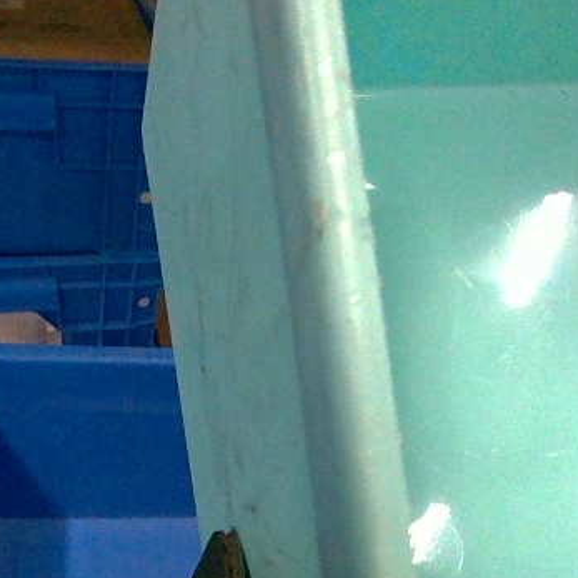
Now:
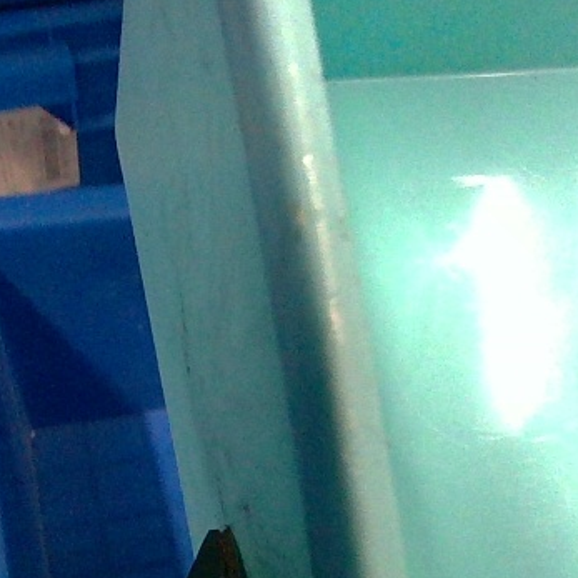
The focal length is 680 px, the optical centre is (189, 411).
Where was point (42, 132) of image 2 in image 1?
[37, 329]
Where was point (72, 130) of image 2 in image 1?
[57, 330]
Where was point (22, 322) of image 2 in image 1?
out of view
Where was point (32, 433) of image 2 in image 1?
out of view
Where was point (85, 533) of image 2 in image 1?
out of view
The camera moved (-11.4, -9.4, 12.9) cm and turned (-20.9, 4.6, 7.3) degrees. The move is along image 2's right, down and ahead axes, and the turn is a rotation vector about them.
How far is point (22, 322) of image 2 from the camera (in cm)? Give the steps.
Match in image 1: out of view, so can't triangulate
Estimated depth ≈ 28.6 cm
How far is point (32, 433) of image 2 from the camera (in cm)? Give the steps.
Match in image 1: out of view, so can't triangulate
Estimated depth ≈ 38.1 cm
